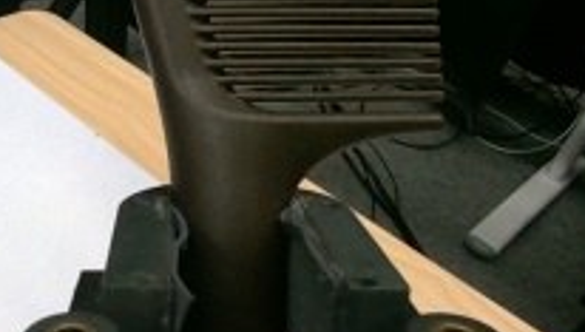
From the lens, pixel (393,18) is about 0.1 m away.
From the lens, pixel (563,75) is about 1.7 m away.
From the lens, pixel (455,217) is about 1.4 m away.
From the lens, pixel (475,316) is about 0.4 m away.
From the lens, pixel (583,256) is about 1.4 m away.
